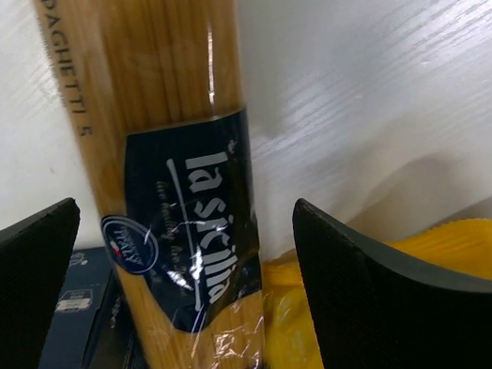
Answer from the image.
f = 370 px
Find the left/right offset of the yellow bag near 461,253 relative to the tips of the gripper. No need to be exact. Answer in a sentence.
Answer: The off-center distance of the yellow bag near 461,253 from the gripper centerline is 4 in to the right.
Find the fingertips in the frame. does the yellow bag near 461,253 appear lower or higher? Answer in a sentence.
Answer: In the frame, the yellow bag near 461,253 appears lower than the fingertips.
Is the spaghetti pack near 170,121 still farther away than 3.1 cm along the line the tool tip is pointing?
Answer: No
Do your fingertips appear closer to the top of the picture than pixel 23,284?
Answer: Yes.
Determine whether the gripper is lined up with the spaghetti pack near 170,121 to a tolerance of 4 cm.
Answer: Yes
